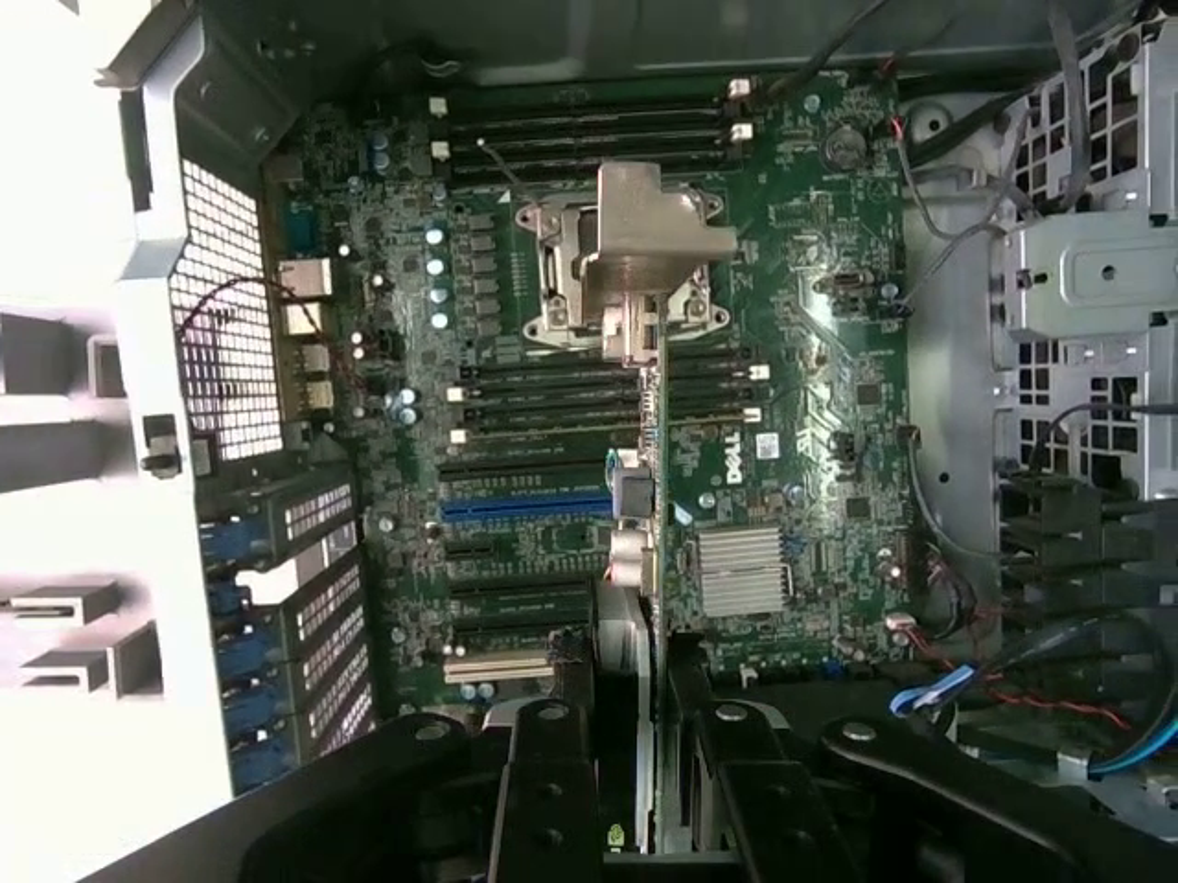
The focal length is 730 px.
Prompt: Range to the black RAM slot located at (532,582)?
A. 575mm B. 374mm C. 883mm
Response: B. 374mm

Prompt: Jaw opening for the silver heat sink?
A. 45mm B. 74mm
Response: A. 45mm

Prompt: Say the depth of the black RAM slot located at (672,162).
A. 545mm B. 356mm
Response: B. 356mm

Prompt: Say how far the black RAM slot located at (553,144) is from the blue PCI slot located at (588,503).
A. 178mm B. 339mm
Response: A. 178mm

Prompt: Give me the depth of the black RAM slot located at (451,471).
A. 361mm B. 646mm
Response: A. 361mm

